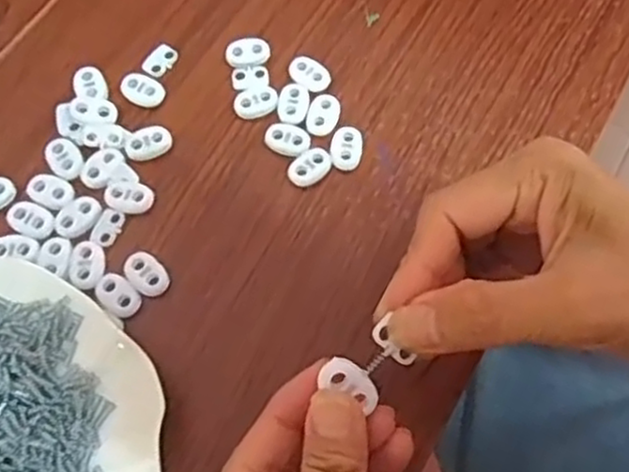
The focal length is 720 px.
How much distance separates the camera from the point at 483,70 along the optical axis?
38.0 cm

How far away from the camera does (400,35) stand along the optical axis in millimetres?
388

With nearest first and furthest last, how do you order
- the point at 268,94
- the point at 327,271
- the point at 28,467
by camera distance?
the point at 28,467, the point at 327,271, the point at 268,94

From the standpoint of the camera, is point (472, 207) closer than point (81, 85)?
Yes

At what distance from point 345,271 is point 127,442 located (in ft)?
0.385

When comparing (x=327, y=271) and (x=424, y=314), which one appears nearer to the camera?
(x=424, y=314)

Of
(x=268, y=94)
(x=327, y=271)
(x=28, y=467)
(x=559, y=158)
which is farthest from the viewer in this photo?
(x=268, y=94)

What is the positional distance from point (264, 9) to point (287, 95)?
0.057 meters

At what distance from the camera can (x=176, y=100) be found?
0.376 m

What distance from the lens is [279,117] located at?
1.205 feet

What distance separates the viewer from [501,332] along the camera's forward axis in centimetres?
22.6

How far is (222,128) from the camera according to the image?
0.371 meters

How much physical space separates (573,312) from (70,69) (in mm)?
281

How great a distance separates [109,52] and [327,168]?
0.132 metres

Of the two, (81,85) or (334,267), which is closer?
(334,267)

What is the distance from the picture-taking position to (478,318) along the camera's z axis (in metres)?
0.228

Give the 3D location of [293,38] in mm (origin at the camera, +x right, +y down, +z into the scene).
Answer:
(-11, -105, 385)

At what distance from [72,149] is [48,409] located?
0.127 m

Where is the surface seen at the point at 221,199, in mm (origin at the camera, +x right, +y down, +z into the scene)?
(-45, -18, 356)

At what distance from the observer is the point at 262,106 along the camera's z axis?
36.9 centimetres

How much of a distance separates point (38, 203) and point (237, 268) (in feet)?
0.331

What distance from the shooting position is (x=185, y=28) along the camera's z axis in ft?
1.281

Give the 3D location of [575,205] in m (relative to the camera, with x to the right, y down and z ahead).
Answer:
(0.086, -0.010, 0.233)
